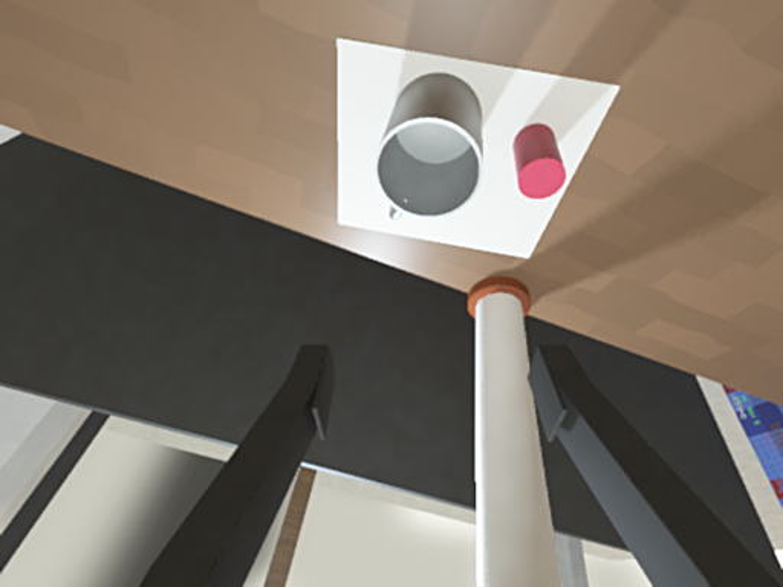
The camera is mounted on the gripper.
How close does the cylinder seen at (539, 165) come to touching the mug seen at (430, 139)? Around 36 millimeters.
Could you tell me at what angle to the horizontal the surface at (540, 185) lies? Around 0 degrees.
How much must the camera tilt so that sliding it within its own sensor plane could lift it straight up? Around 41 degrees.
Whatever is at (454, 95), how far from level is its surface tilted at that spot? Around 90 degrees.
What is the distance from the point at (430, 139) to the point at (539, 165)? Around 120 millimeters.
